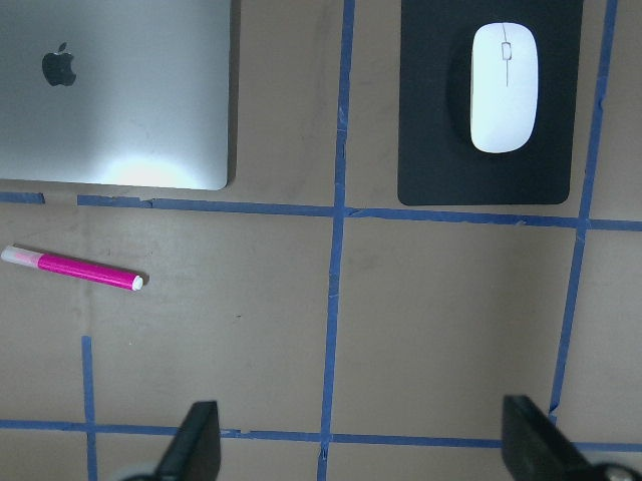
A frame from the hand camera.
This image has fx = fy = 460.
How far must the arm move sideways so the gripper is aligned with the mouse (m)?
0.146 meters right

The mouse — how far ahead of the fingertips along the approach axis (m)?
about 0.261 meters

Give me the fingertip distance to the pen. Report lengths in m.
about 0.355 meters

